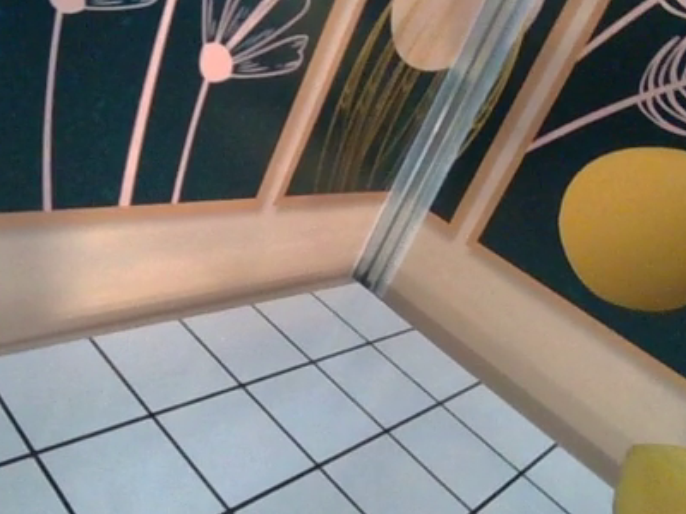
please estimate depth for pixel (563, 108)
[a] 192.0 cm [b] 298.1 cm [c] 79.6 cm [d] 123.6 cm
[c] 79.6 cm
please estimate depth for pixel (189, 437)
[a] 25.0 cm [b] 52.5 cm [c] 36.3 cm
[b] 52.5 cm
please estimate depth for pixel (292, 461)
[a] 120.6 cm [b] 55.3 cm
[b] 55.3 cm
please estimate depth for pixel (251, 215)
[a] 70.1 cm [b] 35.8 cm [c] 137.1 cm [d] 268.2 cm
[a] 70.1 cm
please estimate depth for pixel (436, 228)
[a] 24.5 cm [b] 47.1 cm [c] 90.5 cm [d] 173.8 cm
[c] 90.5 cm
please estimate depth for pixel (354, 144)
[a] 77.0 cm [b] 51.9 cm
[a] 77.0 cm
